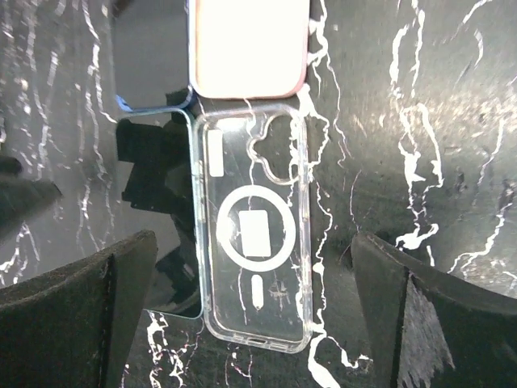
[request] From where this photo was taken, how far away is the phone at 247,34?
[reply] Around 21.2 cm.
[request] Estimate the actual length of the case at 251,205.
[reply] Estimated 15.5 cm.
